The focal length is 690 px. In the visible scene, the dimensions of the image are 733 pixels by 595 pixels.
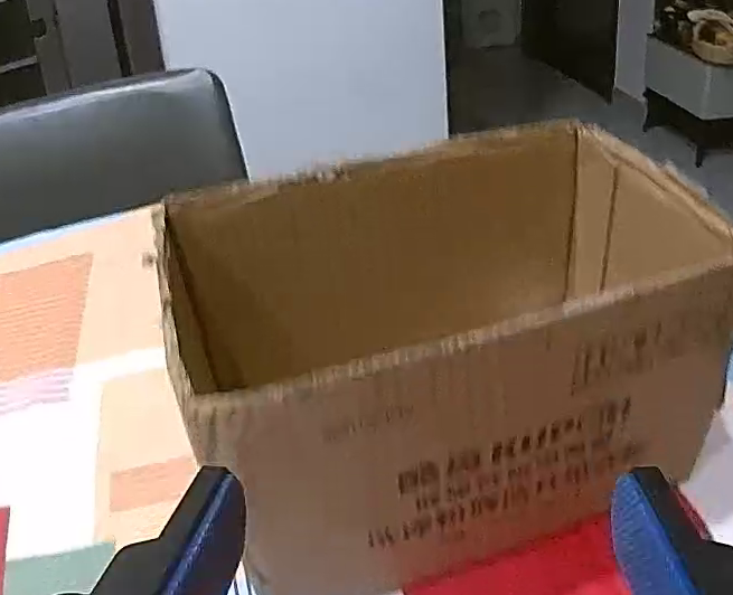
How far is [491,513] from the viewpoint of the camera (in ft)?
0.929

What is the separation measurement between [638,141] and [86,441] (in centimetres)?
241.4

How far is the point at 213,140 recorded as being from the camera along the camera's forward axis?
706 mm

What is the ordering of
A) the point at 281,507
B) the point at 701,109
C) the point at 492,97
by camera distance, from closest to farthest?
the point at 281,507 → the point at 701,109 → the point at 492,97

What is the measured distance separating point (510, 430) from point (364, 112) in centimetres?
130.2

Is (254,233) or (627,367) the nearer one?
(627,367)

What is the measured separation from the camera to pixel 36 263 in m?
0.598

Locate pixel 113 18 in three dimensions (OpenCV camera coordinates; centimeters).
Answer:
(-53.3, -57.4, 127.8)

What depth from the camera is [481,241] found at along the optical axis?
1.249 feet

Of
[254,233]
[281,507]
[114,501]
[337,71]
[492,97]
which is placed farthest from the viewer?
[492,97]

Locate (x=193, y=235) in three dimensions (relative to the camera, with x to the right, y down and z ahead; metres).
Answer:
(-0.085, -0.030, 0.328)

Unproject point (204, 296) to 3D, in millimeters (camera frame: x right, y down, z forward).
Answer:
(-84, 0, 348)

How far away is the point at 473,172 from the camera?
0.354m

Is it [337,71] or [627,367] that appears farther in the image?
[337,71]

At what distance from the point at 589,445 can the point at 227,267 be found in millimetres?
194

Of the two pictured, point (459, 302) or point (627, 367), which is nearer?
point (627, 367)

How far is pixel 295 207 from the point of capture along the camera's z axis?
33.6cm

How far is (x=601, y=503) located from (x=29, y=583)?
30.4cm

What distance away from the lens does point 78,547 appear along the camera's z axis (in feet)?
1.113

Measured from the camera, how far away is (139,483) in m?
0.376

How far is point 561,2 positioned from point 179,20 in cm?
233.6

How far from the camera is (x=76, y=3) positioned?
133.4 centimetres

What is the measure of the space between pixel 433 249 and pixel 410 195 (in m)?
0.038
